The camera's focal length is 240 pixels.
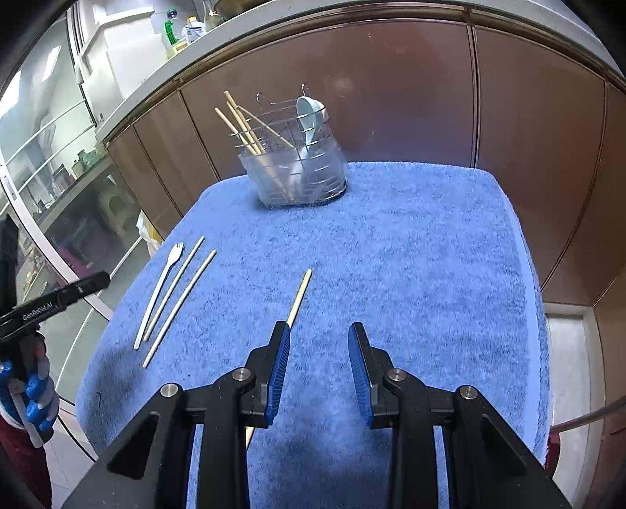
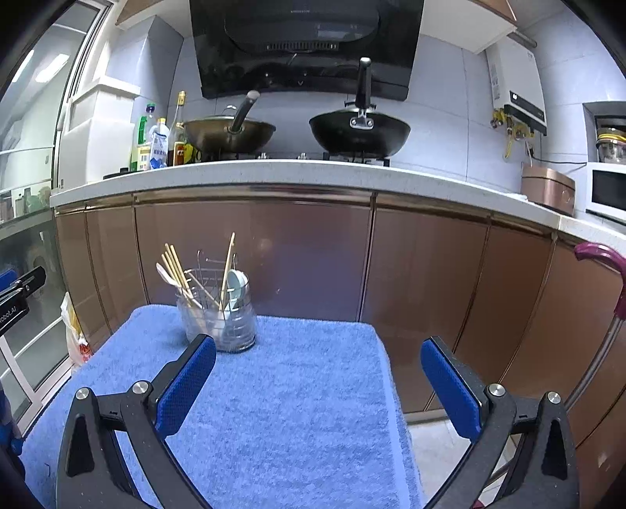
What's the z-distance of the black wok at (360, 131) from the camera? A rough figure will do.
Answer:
approximately 56 cm
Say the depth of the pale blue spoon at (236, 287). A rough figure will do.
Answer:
approximately 38 cm
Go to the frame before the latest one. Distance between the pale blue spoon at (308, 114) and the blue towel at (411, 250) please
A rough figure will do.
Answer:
approximately 20 cm
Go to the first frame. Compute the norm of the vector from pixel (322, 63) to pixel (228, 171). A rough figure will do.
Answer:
approximately 34 cm
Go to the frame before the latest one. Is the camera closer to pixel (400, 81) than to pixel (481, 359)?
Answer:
no
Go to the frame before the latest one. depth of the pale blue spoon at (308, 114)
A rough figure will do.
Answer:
approximately 25 cm
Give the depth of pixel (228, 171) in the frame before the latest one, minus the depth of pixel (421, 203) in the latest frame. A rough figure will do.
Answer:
7 cm
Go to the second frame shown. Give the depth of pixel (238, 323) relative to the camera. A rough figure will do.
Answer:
approximately 40 cm
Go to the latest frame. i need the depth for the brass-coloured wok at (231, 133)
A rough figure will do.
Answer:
approximately 58 cm
